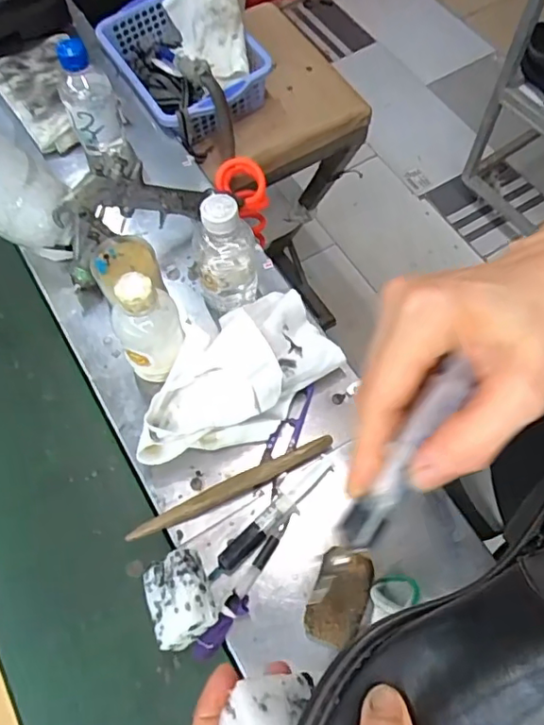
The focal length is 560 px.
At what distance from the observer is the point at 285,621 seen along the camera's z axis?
47.0 cm

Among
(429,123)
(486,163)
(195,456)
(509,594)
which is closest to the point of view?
(509,594)

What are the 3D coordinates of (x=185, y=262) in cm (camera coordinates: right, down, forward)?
(-9.7, -11.2, 62.7)

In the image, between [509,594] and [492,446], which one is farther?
[509,594]

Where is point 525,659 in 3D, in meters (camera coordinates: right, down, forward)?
(0.096, 0.112, 0.211)

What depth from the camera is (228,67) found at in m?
0.738

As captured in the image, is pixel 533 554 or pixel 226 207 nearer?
pixel 533 554

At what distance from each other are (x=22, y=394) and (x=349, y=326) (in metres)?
1.117

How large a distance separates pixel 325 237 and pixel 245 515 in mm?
1212

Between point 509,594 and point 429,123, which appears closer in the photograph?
point 509,594

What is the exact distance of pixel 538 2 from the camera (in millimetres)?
1126

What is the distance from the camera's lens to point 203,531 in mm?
497

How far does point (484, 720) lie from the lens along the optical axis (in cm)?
20.9

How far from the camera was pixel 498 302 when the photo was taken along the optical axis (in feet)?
0.699

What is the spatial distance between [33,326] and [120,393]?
15.1 centimetres

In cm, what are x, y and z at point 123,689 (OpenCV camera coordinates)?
(-12.7, 27.9, 47.7)

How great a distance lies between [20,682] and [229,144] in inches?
26.35

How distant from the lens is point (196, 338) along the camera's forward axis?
529 millimetres

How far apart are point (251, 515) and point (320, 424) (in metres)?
0.109

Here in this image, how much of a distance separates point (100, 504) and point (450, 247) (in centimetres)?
134.4

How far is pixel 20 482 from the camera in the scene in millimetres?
548

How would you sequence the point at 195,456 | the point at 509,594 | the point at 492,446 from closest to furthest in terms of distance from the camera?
the point at 492,446, the point at 509,594, the point at 195,456

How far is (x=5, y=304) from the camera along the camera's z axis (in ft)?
2.100
